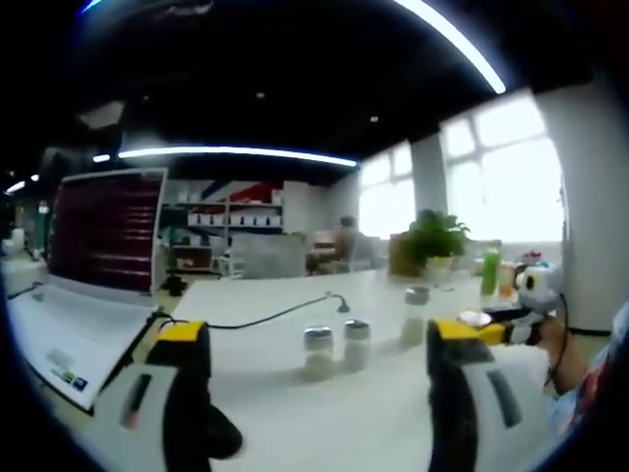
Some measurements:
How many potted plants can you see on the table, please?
One potted plant
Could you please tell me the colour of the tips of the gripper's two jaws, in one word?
Yellow
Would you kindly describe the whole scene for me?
A two-jawed gripper is held over a white table in a bright indoor workspace with a dark ceiling and strip lights. On the table are some small containers with metallic-looking lids, a dark cable, a leafy plant and a few other items. Shelves, large windows and a person can be seen in the background.
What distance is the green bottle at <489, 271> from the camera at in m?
0.60 m
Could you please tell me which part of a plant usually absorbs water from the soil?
The roots
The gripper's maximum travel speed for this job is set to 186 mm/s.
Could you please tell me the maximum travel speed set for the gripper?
The maximum travel speed is set to 186 mm/s.
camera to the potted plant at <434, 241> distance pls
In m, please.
0.95 m
